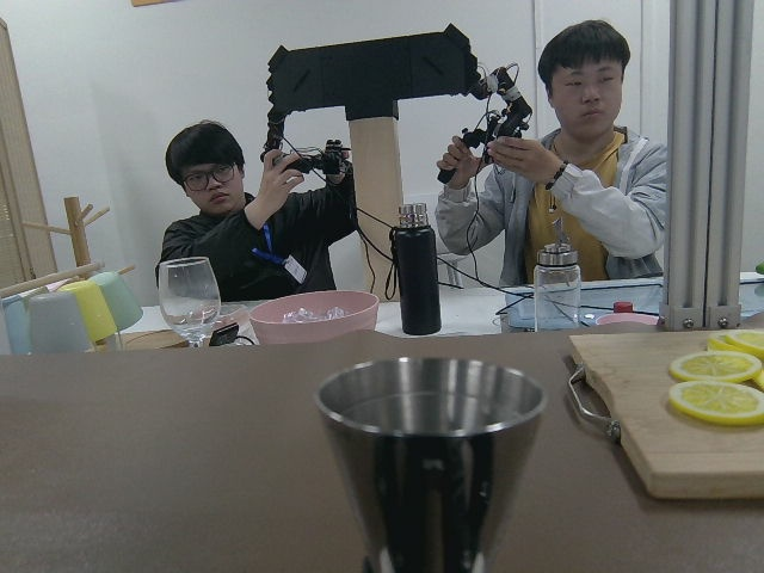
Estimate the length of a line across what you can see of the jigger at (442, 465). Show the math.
Physical span ≈ 5.5 cm
Edges: (339, 465), (522, 465)
Apparent span = 522 - 339 = 183 px
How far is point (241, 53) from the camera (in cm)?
239.4
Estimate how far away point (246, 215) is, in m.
1.32
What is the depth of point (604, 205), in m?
1.18
